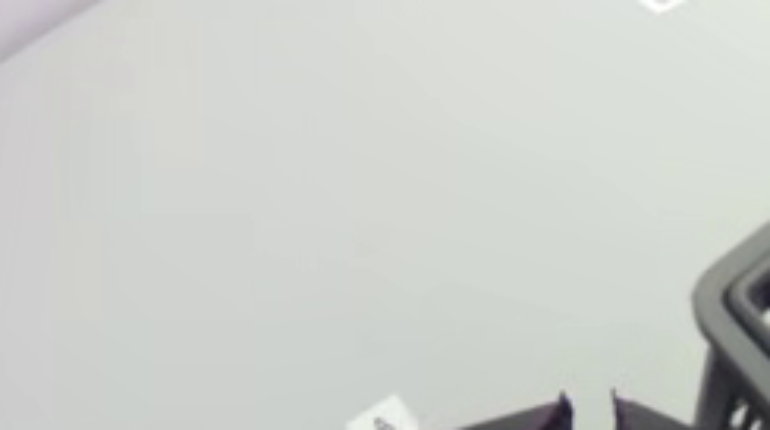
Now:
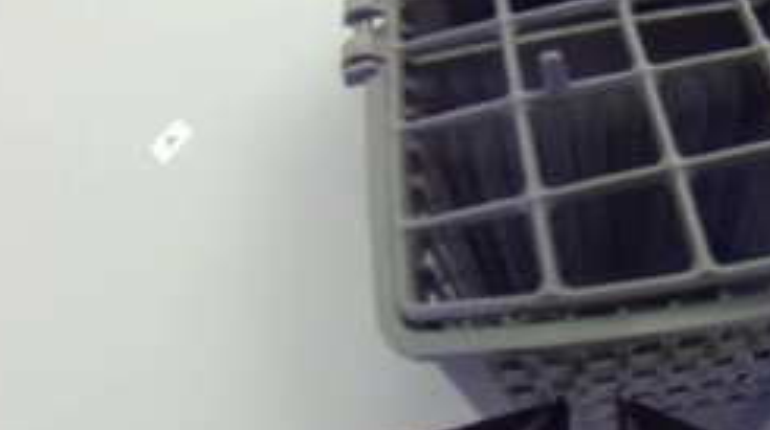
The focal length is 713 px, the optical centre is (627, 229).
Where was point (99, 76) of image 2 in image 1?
[276, 257]
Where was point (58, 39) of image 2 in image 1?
[224, 160]
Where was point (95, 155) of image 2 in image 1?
[257, 391]
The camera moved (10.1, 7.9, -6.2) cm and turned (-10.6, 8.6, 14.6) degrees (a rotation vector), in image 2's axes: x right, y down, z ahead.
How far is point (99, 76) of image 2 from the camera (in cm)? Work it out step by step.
Same point in image 1: (276, 257)
Lens distortion: too large to triangulate
Estimated depth ≈ 27.0 cm
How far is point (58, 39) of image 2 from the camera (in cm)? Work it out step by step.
Same point in image 1: (224, 160)
Lens distortion: too large to triangulate
Estimated depth ≈ 28.7 cm
